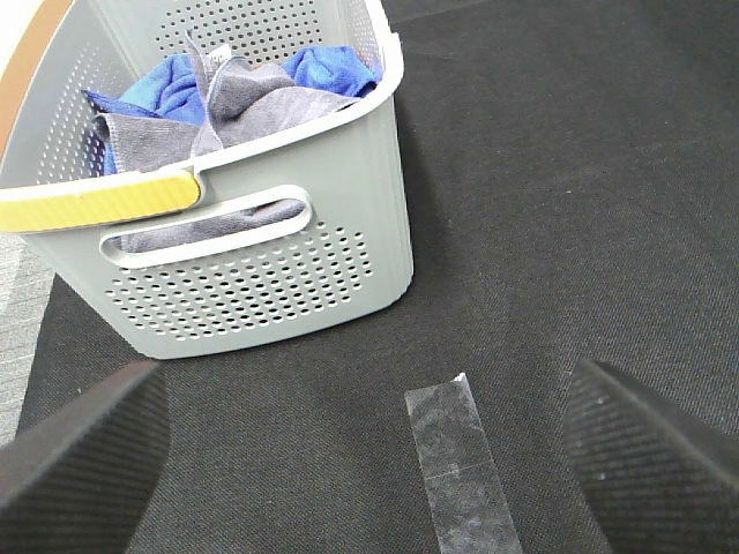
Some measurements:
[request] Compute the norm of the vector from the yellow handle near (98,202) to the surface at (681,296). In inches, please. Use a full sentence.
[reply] The yellow handle near (98,202) and the surface at (681,296) sit about 14.9 in from each other.
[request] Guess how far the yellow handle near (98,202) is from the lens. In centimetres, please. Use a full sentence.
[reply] The distance from the camera to the yellow handle near (98,202) is 29.1 cm.
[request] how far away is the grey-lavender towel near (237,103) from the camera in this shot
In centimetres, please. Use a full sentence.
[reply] From the viewpoint of this photo, the grey-lavender towel near (237,103) is 45.2 cm away.
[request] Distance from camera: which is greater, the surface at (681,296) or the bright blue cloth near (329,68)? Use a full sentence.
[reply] Of the surface at (681,296) and the bright blue cloth near (329,68), the more distant from the viewpoint is the bright blue cloth near (329,68).
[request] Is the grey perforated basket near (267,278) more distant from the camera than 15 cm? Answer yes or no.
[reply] yes
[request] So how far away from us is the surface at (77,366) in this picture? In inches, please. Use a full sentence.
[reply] Looking through the camera, the surface at (77,366) is about 17.8 in away.
